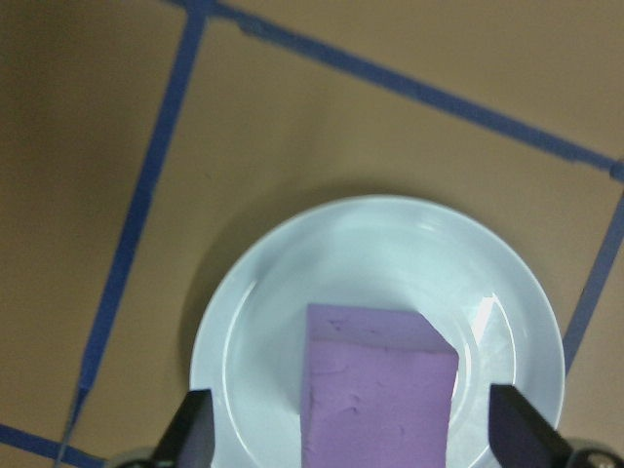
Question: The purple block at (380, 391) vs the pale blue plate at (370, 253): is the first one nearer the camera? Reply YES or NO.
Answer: YES

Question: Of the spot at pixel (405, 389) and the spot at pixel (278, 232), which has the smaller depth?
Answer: the spot at pixel (405, 389)

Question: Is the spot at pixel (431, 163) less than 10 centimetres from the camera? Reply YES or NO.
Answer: NO

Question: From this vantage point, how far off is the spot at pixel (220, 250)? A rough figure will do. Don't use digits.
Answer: twenty-four centimetres

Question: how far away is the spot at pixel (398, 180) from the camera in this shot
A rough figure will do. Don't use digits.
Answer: twenty-four centimetres

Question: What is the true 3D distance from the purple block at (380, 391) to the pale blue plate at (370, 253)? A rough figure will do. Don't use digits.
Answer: eight centimetres

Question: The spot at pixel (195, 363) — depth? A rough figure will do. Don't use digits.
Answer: twenty-four centimetres

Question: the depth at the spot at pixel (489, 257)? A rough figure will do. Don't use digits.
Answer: twenty-four centimetres

